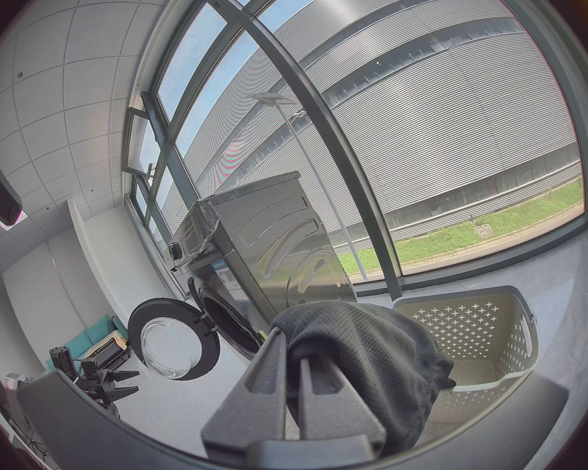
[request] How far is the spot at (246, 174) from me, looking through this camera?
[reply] Roughly 1.21 m from the viewpoint.
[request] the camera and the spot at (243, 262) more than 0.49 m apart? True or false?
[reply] False
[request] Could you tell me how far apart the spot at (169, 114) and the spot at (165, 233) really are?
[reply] Best guess: 1.92 m.
